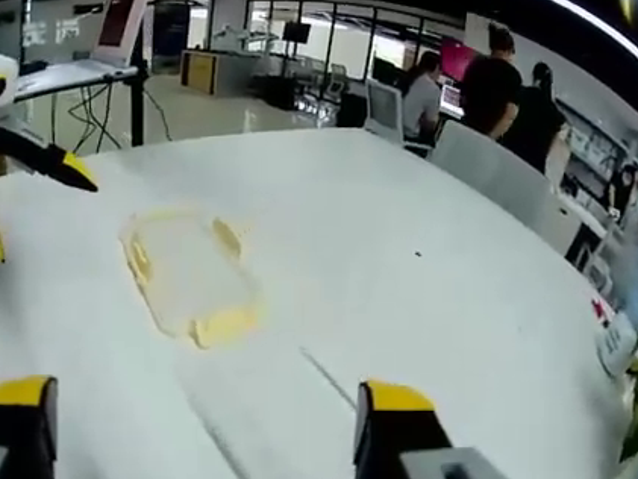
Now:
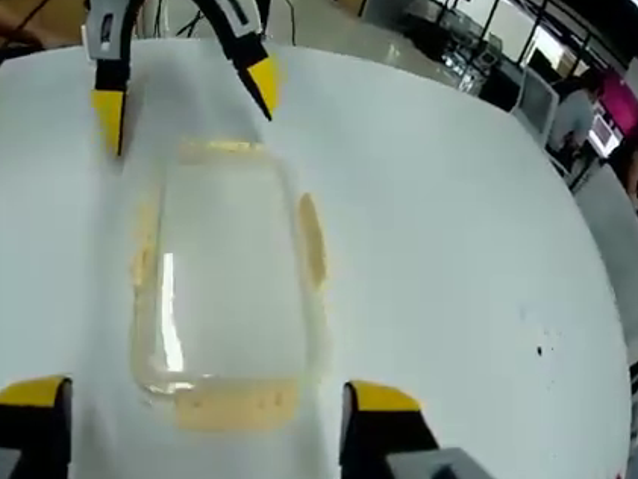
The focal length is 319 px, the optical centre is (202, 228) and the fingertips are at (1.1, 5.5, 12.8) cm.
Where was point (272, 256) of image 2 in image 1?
[207, 255]
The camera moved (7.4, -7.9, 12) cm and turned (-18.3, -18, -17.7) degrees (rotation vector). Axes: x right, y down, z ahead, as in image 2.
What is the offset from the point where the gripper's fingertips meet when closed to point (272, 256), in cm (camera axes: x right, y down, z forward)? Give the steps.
Same point in image 1: (207, 255)
Lens distortion: small
Corrected for the turn = (207, 255) rotated by (18.3, 18, 17.7) degrees = (319, 168)
Disparity in y = 168 - 256 = -88 px
Pixels from centre = 168 - 228 = -60 px
Depth = (focal length × move down - pixels from centre × move ahead) / disparity = (319 × (-7.9) - (-60) × 12) / (-88) = (-2520.1 - (-720)) / (-88) = -1800.1 / (-88) = 20.5 cm
Right of the camera = (x - centre x) × depth / focal length = (272 - 202) × 20.5 / 319 = 4.5 cm
Down from the camera = (y - centre y) × depth / focal length = (256 - 228) × 20.5 / 319 = 1.8 cm
From the fingertips = (right, down, depth) - fingertips = (4.5, 1.8, 20.5) - (1.1, 5.5, 12.8) = (3.4, -3.7, 7.7) cm
Is that point where the fingertips would close? no
